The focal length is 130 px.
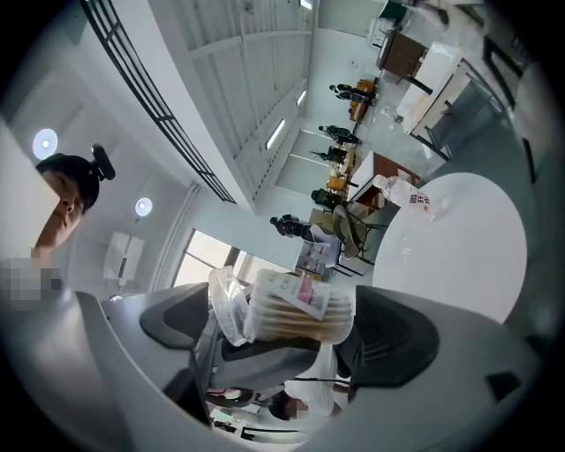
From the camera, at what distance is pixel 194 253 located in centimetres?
442.9

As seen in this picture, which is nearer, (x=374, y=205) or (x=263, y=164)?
(x=374, y=205)

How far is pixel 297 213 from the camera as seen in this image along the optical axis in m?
4.35

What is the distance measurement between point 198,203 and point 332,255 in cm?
498.9

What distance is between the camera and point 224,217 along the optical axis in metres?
4.47

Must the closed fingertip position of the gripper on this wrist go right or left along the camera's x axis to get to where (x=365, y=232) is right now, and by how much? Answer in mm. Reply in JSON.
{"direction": "right", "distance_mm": 842}

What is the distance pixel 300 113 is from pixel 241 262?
6.85 meters

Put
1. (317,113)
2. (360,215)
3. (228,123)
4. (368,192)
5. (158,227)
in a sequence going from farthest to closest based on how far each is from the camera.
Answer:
(317,113) → (158,227) → (360,215) → (228,123) → (368,192)

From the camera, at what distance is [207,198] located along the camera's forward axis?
15.383 ft

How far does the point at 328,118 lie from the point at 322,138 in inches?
45.06

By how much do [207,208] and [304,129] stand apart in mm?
5245

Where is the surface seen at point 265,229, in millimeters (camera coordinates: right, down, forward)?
(-478, 261, 4286)

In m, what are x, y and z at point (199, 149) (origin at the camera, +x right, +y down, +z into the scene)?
(-1.348, -1.206, 1.867)

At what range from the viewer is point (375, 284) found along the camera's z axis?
0.43 m

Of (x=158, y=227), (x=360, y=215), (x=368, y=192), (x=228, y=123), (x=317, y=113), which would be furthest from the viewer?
(x=317, y=113)

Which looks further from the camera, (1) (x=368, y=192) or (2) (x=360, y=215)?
(2) (x=360, y=215)

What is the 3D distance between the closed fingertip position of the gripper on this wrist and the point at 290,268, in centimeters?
411.4

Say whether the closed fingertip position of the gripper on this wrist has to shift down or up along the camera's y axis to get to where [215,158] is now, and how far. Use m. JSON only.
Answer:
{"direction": "up", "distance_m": 1.092}

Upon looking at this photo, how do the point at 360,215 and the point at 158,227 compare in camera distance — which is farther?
the point at 158,227

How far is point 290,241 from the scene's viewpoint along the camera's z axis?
4.15 meters

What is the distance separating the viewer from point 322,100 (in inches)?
166.91

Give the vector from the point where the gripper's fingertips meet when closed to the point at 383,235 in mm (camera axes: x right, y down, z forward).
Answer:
(1281, 112, 1293)

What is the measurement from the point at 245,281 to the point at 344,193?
4162mm

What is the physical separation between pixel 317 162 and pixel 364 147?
71.94 inches

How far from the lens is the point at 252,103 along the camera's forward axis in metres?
2.17

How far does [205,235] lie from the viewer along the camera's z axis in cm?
458.0

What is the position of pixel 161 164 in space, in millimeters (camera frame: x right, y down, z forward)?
(-3366, -1624, 2862)
